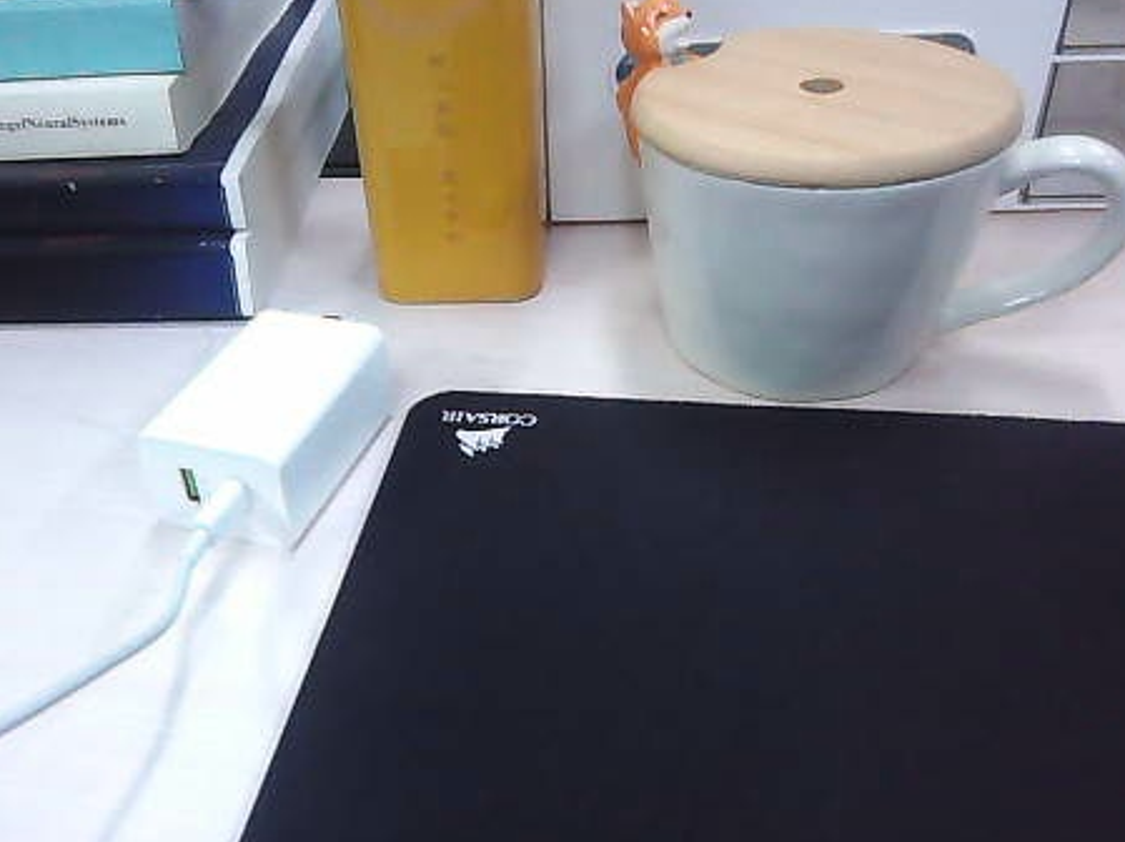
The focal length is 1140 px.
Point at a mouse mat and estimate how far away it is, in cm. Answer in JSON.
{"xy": [765, 743], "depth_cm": 24.0}
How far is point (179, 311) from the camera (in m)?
0.41
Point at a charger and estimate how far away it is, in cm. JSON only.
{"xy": [269, 419], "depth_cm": 30.8}
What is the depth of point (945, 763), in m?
0.23
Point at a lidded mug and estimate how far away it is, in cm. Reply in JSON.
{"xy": [833, 211], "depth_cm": 29.3}
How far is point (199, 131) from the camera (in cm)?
41.5
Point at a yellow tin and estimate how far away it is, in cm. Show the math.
Position in the image: (434, 91)
Endpoints: (351, 98), (541, 90)
Size in the image = sqrt((541 - 351)^2 + (98 - 90)^2) = 190 px
Real size: about 6.1 cm
Distance = focal length * real size / size in the image = 1140 * 6.1 / 190 = 36.6 cm
